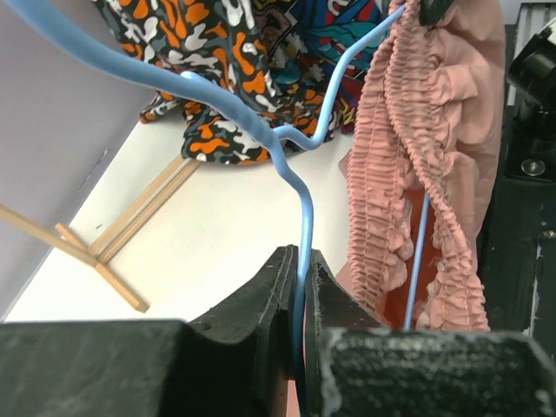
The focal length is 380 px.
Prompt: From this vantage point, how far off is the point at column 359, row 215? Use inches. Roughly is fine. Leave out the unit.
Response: 8

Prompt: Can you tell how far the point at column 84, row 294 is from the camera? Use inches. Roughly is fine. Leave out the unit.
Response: 26

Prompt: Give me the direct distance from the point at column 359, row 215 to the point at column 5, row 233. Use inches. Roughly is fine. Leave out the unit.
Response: 28

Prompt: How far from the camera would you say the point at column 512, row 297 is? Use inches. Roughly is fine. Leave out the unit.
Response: 17

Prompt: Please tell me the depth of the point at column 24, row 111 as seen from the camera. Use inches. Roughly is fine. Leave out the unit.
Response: 27

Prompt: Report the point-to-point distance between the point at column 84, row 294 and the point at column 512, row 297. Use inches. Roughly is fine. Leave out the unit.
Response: 25

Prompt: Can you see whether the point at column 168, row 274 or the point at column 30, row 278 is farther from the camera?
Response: point at column 30, row 278

